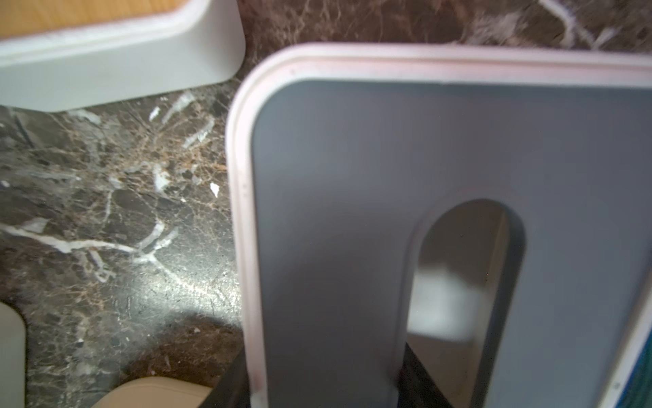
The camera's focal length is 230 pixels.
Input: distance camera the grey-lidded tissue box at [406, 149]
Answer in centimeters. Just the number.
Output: 5.2
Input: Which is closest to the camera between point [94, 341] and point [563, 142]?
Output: point [563, 142]
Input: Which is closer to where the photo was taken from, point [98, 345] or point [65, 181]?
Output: point [65, 181]
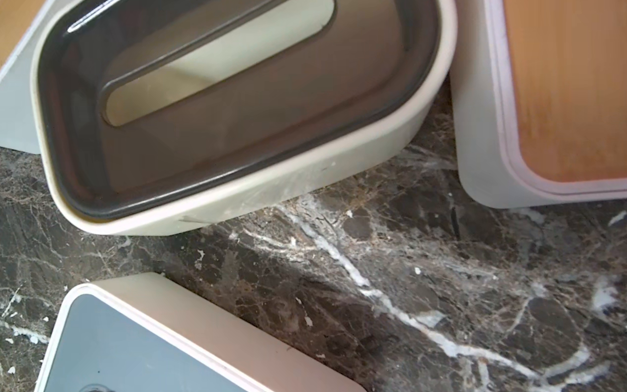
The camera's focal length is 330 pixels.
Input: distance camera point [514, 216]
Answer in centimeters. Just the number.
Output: 19.3
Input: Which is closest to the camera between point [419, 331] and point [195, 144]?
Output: point [195, 144]
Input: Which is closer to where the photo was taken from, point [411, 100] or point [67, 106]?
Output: point [411, 100]
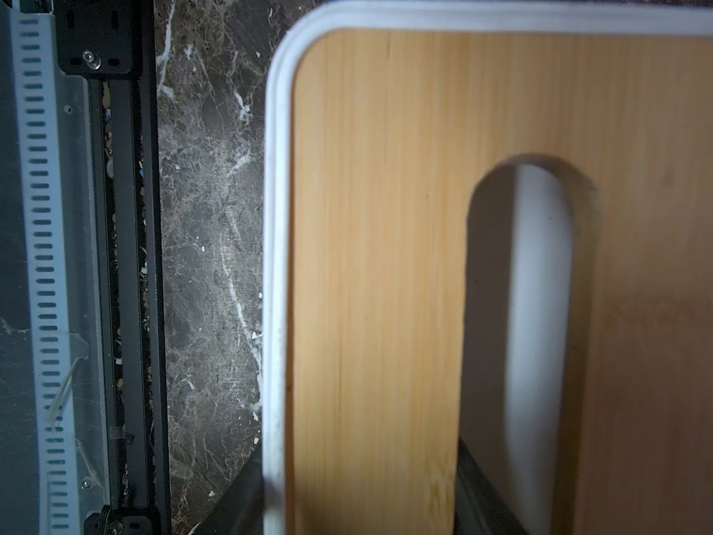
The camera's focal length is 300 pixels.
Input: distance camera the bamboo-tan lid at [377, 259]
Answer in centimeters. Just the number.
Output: 7.3
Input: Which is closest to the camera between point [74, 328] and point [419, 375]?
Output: point [419, 375]
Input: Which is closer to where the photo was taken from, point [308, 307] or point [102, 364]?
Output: point [308, 307]
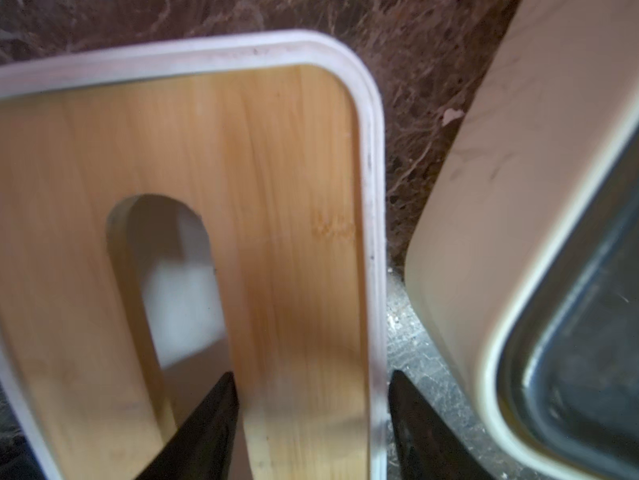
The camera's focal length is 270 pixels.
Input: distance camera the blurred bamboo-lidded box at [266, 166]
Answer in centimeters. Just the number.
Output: 6.8
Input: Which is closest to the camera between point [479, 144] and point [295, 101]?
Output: point [295, 101]
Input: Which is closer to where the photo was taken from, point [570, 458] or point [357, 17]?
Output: point [570, 458]
